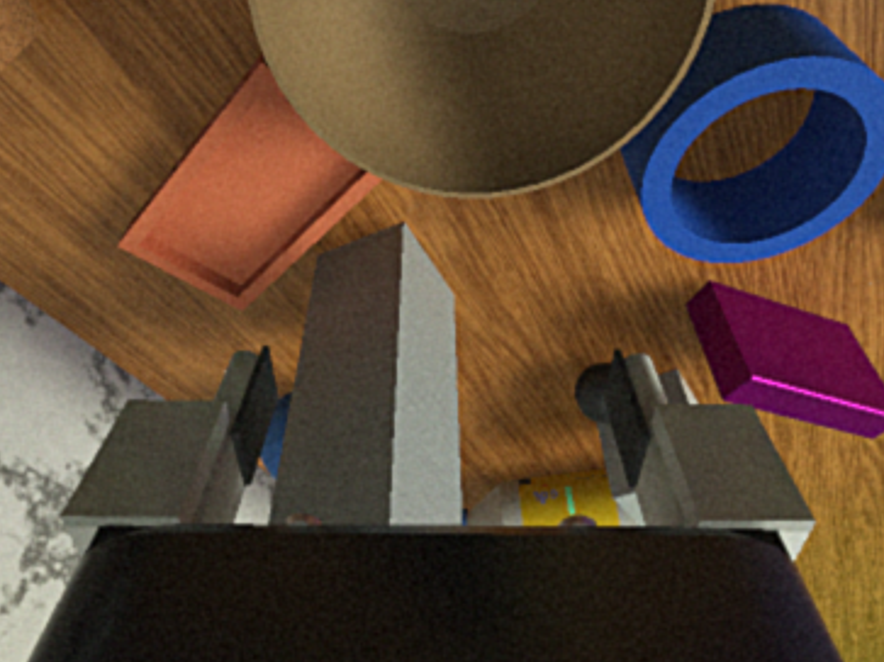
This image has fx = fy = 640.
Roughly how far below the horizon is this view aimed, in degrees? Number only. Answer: 41
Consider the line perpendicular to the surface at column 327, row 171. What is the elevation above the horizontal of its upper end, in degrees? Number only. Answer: 90
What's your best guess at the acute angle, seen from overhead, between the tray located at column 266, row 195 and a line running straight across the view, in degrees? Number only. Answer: 47
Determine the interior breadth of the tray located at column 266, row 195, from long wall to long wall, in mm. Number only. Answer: 56
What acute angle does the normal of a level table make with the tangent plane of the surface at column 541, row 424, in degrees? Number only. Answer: 90
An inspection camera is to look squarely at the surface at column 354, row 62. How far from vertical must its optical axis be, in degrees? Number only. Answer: 61
